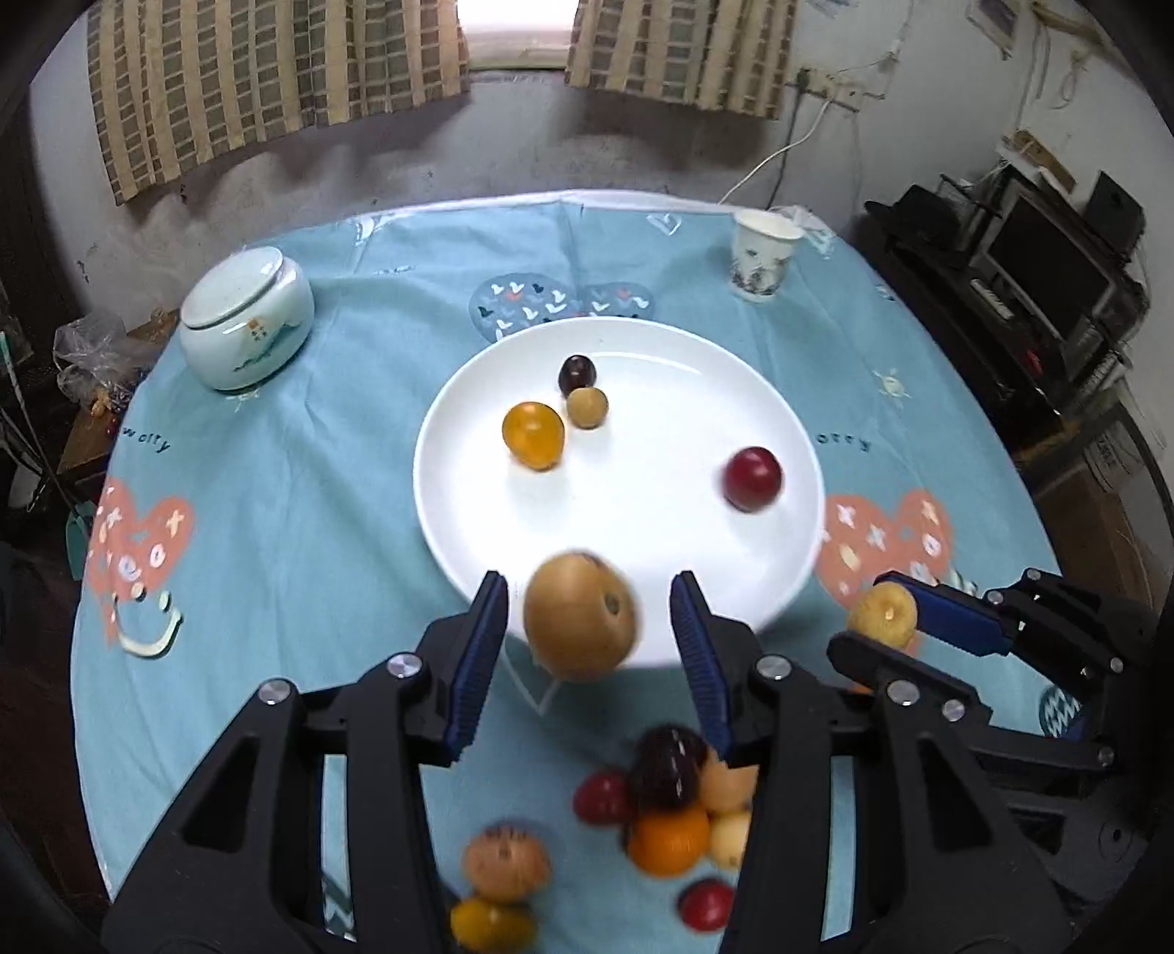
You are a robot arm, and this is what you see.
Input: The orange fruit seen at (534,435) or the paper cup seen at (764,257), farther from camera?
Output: The paper cup
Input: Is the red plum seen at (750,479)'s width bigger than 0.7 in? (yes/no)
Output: Yes
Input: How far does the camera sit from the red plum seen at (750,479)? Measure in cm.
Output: 25.9 cm
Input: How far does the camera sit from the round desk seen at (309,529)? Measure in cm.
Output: 24.9 cm
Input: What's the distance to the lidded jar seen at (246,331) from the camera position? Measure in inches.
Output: 10.6 in
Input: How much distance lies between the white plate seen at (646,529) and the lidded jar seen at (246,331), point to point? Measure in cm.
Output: 33.5 cm
